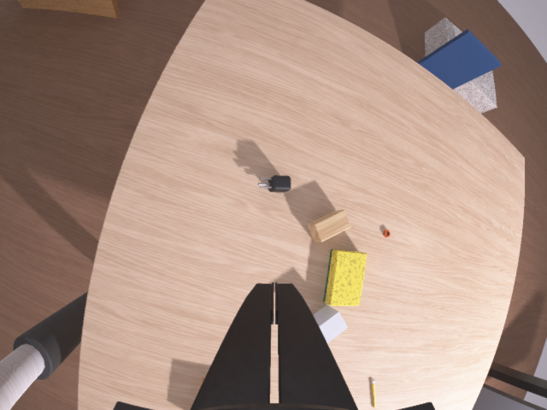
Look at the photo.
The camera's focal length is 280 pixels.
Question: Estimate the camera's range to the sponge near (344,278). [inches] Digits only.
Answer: 17.7

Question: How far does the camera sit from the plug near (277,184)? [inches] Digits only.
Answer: 16.4

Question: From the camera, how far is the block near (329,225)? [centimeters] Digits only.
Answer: 44.2

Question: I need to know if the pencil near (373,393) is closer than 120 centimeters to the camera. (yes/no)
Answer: Yes.

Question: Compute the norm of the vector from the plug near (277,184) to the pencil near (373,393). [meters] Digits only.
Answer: 0.493

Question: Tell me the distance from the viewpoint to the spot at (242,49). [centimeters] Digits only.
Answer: 45.4

